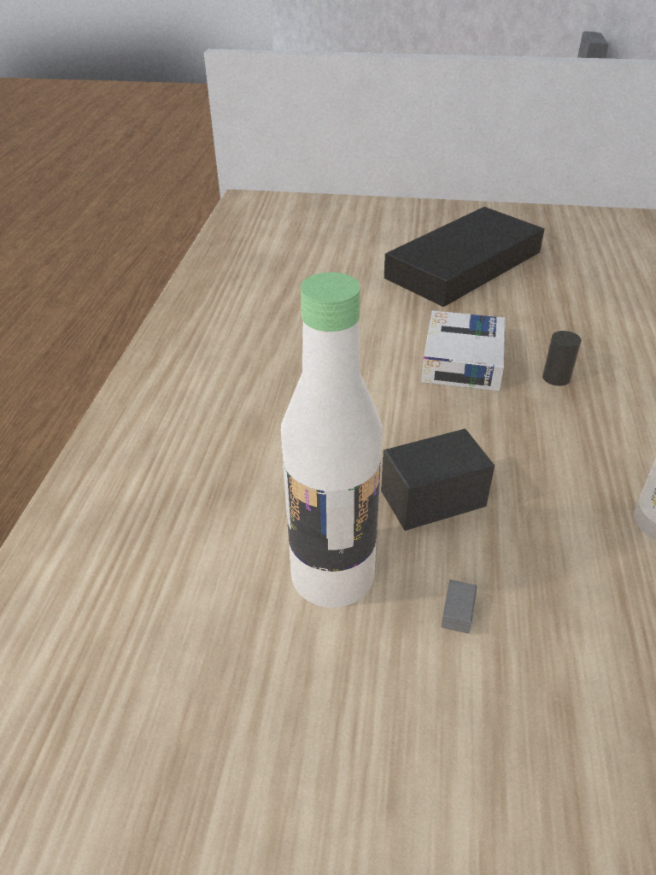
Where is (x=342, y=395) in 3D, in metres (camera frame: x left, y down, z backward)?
(-0.008, -0.023, -0.376)

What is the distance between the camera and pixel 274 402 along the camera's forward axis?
25.67 inches

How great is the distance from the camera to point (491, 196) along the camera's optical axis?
98.4 cm

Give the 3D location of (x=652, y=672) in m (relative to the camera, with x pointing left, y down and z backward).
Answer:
(-0.205, 0.149, -0.443)

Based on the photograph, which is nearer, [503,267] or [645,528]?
[645,528]

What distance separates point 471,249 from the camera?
0.807 m

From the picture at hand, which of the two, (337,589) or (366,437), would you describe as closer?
(366,437)

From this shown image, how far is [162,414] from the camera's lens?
25.22 inches

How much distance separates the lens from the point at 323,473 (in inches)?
15.61

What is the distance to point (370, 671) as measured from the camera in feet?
1.460

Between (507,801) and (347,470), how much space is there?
203mm

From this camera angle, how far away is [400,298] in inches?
31.12

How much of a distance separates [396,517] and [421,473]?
49mm

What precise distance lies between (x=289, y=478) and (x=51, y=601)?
0.204 m

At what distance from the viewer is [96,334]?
2372 mm

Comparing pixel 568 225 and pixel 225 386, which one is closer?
pixel 225 386

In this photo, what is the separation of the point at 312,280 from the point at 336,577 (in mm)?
201

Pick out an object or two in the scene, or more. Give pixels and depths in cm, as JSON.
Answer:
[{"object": "bottle", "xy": [331, 451], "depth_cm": 38.8}]
